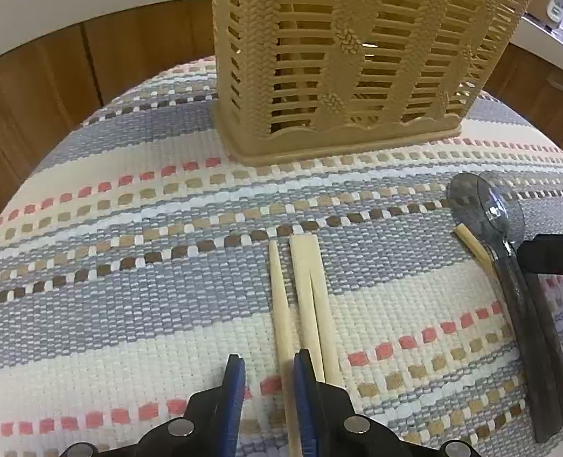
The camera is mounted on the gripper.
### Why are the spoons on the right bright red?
They aren't red; they're dark, see-through grey.

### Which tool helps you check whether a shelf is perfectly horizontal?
A spirit level

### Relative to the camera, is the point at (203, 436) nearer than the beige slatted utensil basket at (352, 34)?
Yes.

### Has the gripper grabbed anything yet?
It doesn't appear to be gripping anything, though a wooden stick lies between its open fingers.

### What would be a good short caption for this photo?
Chopsticks and spoons beside a basket

